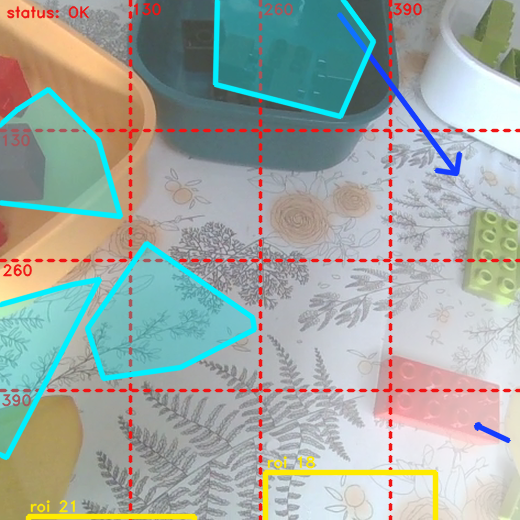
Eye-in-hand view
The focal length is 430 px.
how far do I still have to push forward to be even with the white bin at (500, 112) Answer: 253 mm.
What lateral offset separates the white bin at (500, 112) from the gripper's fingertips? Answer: 154 mm right.
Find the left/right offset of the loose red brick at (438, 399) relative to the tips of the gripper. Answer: 80 mm right.
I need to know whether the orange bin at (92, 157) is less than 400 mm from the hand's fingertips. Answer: Yes.
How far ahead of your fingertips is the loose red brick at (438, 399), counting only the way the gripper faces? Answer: 102 mm.
